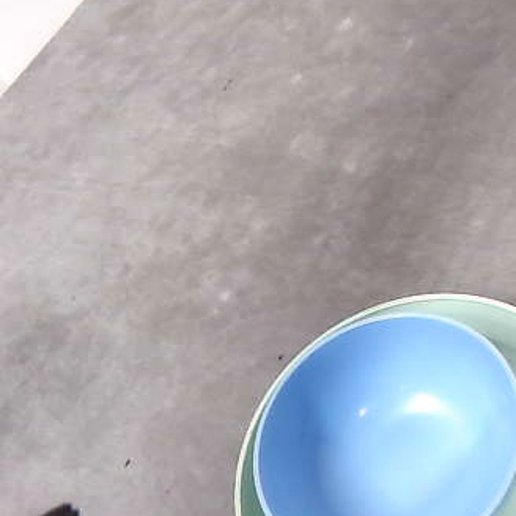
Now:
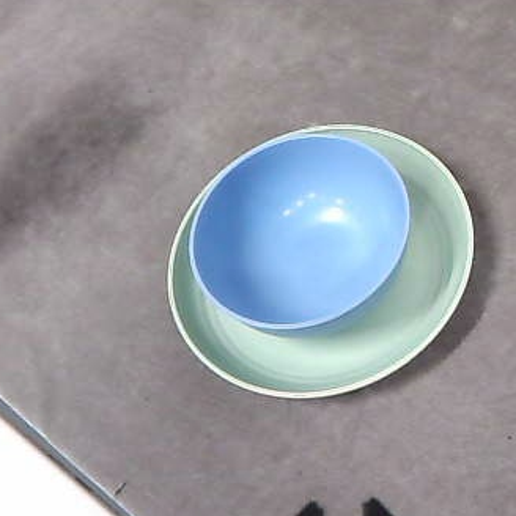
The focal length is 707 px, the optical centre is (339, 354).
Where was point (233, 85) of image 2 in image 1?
[148, 274]
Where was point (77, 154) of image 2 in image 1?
[8, 375]
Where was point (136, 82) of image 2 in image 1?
[59, 293]
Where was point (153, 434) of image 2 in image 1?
out of view
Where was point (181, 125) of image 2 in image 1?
[102, 323]
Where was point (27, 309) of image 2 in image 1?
out of view
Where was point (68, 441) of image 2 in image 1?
out of view
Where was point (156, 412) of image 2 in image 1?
out of view
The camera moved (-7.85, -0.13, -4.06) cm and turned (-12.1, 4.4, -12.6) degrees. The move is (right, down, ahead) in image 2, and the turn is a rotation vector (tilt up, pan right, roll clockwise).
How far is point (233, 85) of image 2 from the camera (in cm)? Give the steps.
Same point in image 1: (148, 274)
Lens distortion: small
Corrected for the turn = (148, 274) rotated by (12.1, -4.4, 12.6) degrees = (118, 64)
Disparity in x = 118 - 233 = -115 px
Pixels from centre = 118 - 339 = -221 px
Depth = (focal length * move right - pixels from centre * move ahead) / disparity = (707 * (-7.85) - (-221) * (-4.06)) / (-115) = (-5549.95 - 897.26) / (-115) = -6447.21 / (-115) = 56.1 cm
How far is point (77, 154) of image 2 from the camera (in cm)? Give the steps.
Same point in image 1: (8, 375)
Lens distortion: small
Corrected for the turn = (8, 375) rotated by (12.1, -4.4, 12.6) degrees = (-50, 138)
Disparity in x = -50 - 77 = -127 px
Pixels from centre = -50 - 339 = -389 px
Depth = (focal length * move right - pixels from centre * move ahead) / disparity = (707 * (-7.85) - (-389) * (-4.06)) / (-127) = (-5549.95 - 1579.34) / (-127) = -7129.29 / (-127) = 56.1 cm
